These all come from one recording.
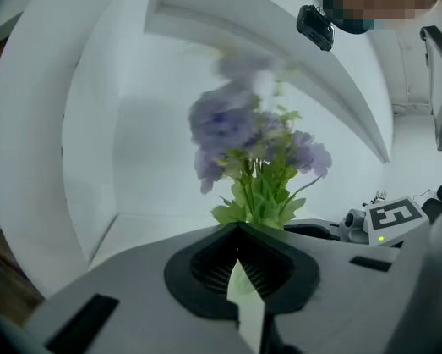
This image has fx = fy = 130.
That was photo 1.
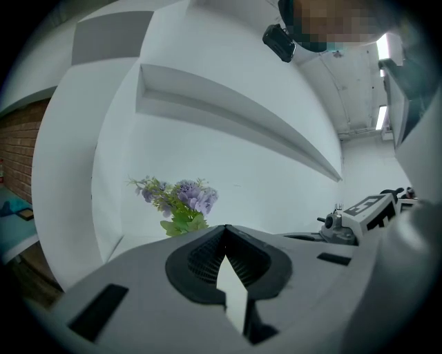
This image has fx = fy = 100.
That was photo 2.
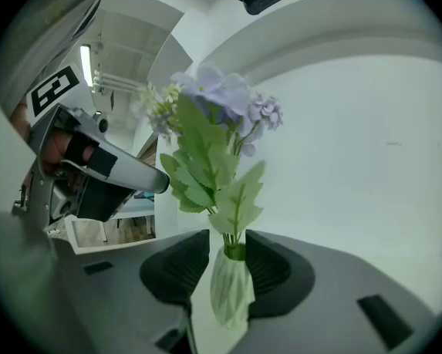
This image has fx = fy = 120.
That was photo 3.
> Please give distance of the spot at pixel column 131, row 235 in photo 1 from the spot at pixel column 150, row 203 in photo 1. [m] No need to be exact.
0.13
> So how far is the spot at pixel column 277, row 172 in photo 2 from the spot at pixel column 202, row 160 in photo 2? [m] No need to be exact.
0.57
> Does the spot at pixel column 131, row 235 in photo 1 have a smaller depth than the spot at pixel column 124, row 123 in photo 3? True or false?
true
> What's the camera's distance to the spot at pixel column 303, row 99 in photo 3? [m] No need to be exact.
0.26
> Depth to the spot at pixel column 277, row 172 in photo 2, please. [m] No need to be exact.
0.74
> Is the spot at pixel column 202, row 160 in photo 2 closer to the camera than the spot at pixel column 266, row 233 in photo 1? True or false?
false
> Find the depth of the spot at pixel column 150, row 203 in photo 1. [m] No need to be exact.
0.37
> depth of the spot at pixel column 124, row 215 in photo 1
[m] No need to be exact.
0.36
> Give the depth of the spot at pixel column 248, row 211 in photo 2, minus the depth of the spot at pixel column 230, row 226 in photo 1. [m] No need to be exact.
0.52
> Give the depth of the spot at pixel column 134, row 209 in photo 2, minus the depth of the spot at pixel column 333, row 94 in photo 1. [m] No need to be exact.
-0.13
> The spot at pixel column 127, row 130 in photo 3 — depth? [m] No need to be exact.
3.50
